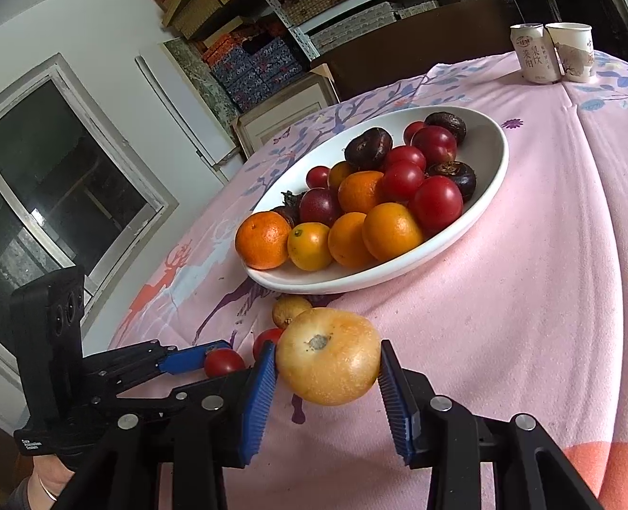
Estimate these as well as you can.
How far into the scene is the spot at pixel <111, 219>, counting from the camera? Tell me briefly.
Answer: The spot at pixel <111, 219> sits about 1325 mm away.
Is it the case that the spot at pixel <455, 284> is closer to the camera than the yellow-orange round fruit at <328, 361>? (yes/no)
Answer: No
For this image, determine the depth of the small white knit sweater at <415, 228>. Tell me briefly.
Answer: I don't see any small white knit sweater in this image.
